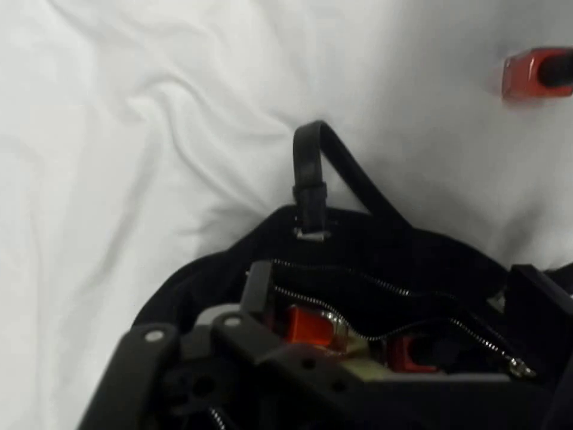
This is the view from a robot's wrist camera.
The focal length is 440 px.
1. Could you estimate how far the black-capped red bottle @ (527, 77) is from the camera, in centimeters?
25.6 centimetres
2. Where along the depth axis is the flat black strap @ (304, 159), counting from the camera, in centimeters?
23.9 centimetres
3. How far does the camera sit from the surface at (477, 65), in centimeters?
28.8 centimetres
4. I'm trying to figure out if the surface at (491, 395) or the surface at (34, 207) is closer to the camera. Which?
the surface at (491, 395)
5. If I'm looking through this camera, how far away is the surface at (62, 29), in centimeters?
31.9 centimetres
6. So how far away from us is the surface at (68, 89) in this picture, in centimeters?
32.8 centimetres
